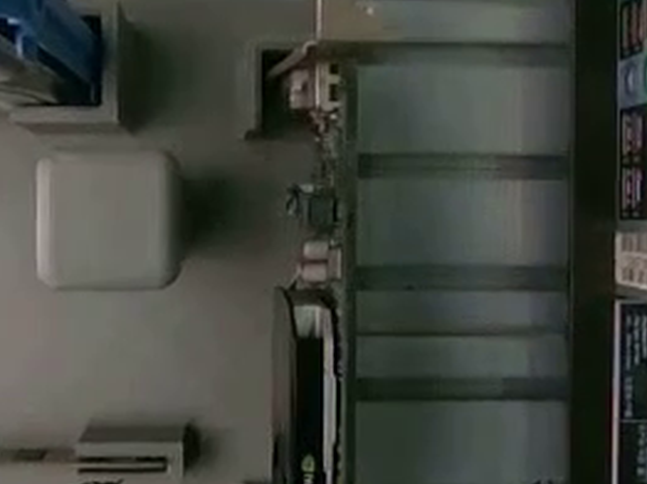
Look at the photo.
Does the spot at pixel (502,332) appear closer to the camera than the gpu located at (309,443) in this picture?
no
